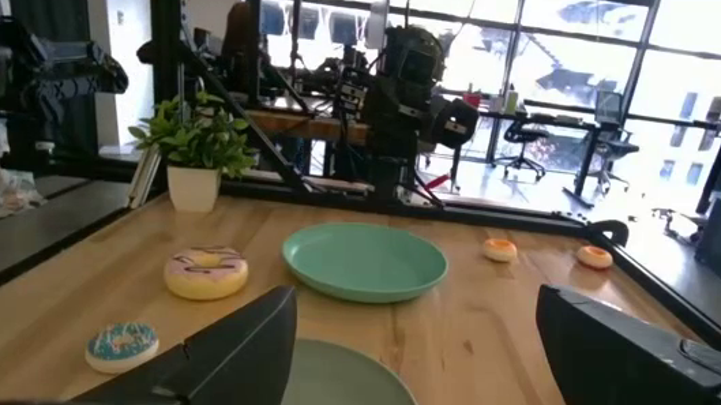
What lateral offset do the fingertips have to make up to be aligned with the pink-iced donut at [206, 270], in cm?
left: 18.7

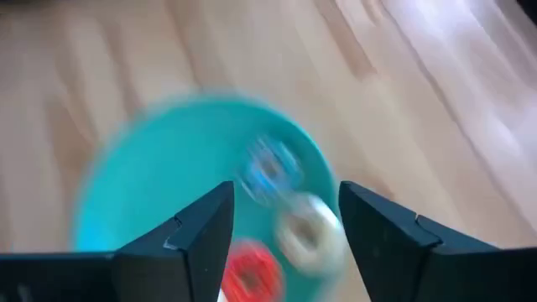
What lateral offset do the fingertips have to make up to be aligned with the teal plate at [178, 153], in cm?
left: 8.5

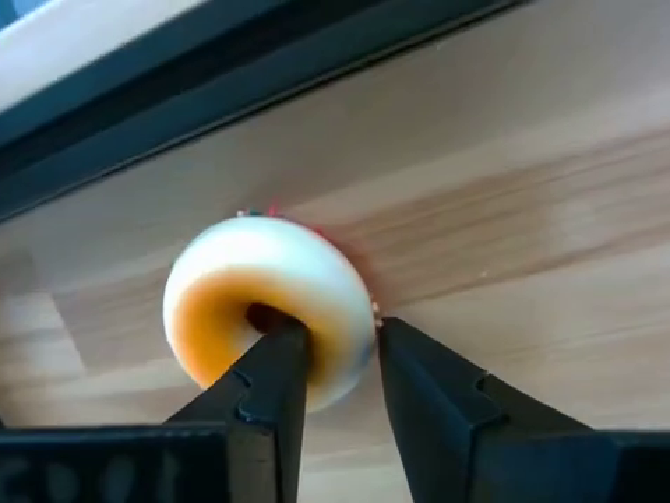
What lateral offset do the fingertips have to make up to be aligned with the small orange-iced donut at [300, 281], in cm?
left: 1.1

